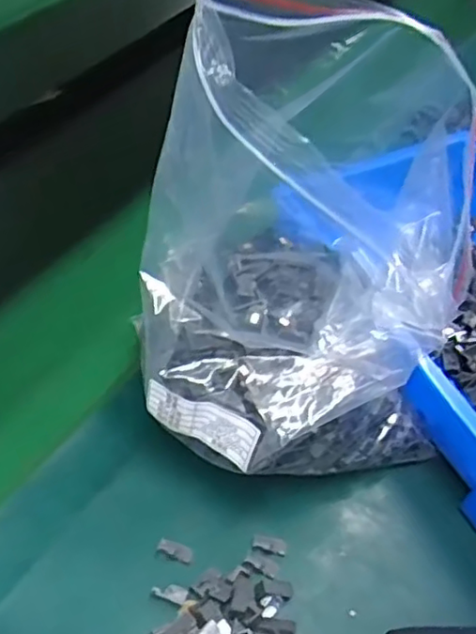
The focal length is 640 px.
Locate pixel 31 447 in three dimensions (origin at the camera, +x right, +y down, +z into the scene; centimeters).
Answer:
(-14.7, 9.3, 44.3)

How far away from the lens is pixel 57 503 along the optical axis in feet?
1.32

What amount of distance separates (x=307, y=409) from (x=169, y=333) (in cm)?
10.2

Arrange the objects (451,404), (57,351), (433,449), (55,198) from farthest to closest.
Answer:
(55,198) → (57,351) → (433,449) → (451,404)

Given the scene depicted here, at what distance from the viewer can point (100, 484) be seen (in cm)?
41.4

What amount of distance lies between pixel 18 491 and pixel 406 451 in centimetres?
26.4

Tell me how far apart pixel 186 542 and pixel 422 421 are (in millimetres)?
186

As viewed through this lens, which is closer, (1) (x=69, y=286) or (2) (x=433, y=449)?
(2) (x=433, y=449)

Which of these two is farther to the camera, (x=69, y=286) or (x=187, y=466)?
(x=69, y=286)

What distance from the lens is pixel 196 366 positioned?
14.13 inches

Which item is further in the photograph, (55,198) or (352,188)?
(55,198)

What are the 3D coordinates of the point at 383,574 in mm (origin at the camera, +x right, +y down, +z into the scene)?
(93, 164, 399)

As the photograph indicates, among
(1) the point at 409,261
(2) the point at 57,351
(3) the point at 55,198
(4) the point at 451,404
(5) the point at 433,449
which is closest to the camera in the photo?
(1) the point at 409,261

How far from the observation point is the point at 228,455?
368 mm

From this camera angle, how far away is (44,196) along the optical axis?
2.143ft

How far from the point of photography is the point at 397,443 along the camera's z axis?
43.2 cm

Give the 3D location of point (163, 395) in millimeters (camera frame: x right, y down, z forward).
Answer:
(-43, 46, 366)

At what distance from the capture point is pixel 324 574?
396 mm

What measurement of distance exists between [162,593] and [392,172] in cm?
28.1

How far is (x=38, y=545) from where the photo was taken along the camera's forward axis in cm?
38.5

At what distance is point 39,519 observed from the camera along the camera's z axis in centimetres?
39.4

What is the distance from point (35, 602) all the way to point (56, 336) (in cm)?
20.8

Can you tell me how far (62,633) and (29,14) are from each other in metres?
0.77
